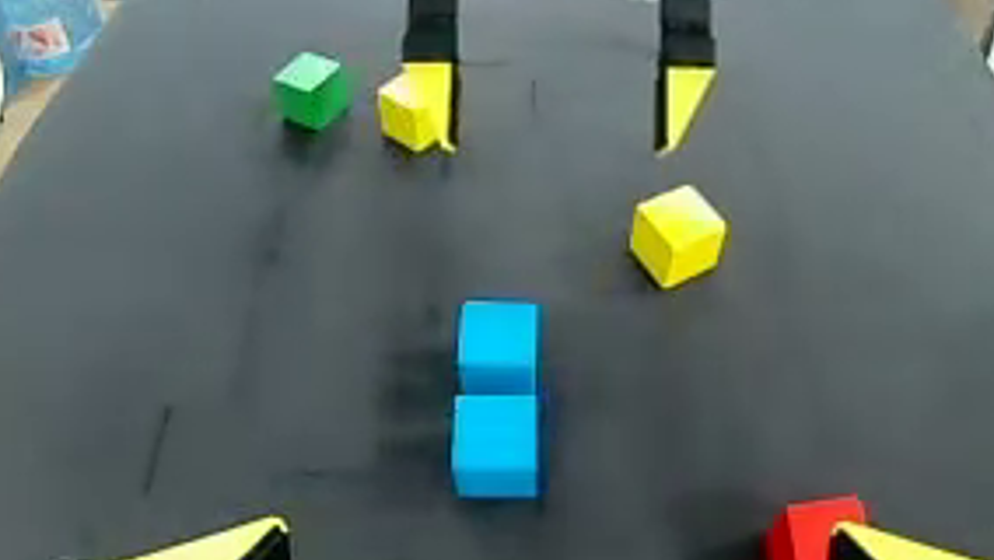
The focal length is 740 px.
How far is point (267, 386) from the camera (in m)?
0.300
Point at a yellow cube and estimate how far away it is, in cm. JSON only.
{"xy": [673, 229], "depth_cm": 32.2}
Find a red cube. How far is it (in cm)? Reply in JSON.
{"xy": [796, 547], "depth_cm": 23.3}
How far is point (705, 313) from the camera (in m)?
0.333
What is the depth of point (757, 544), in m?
0.264
